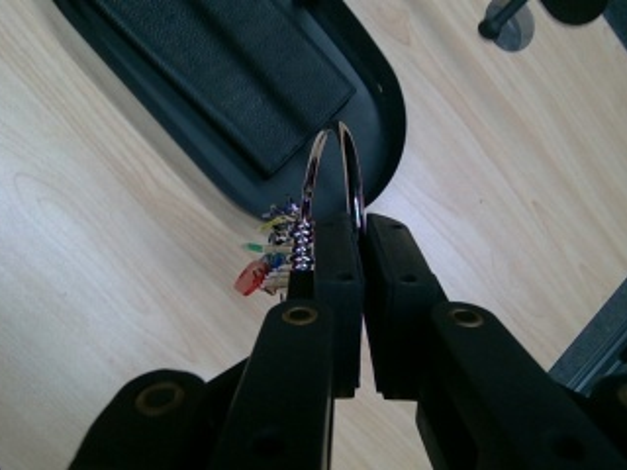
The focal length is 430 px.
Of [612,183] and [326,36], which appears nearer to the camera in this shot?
[326,36]

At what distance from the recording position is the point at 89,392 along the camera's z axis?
29.5 cm

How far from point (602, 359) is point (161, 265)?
131.2 cm

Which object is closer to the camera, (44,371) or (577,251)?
(44,371)

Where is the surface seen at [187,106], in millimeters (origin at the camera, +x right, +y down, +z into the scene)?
(-89, -91, 303)

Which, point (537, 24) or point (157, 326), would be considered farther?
point (537, 24)

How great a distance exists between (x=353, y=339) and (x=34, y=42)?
32.1 cm

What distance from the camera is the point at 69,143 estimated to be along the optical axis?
0.957 feet

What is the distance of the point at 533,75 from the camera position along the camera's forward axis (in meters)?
0.37

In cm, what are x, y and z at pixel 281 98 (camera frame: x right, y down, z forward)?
(-2.3, -9.7, 30.2)

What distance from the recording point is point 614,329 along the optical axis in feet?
3.88

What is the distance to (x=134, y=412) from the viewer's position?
5.5 centimetres

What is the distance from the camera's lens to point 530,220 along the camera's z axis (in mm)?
372

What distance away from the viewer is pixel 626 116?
0.40 metres

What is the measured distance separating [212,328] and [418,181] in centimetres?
19.8

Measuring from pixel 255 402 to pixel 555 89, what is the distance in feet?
1.39

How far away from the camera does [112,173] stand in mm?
298

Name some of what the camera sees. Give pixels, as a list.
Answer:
- keyring (336, 177)
